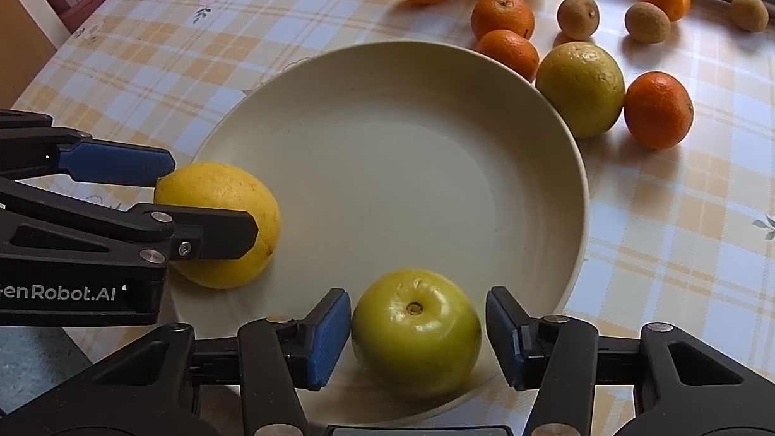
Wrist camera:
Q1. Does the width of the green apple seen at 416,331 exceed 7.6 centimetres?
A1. nope

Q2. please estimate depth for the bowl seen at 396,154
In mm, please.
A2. 244 millimetres, roughly.

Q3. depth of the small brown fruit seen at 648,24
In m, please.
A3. The camera is 0.249 metres from the small brown fruit seen at 648,24.

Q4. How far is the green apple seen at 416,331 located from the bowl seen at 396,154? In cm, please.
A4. Around 13.7 centimetres.

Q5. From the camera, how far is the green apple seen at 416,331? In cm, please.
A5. It's about 11.9 centimetres away.

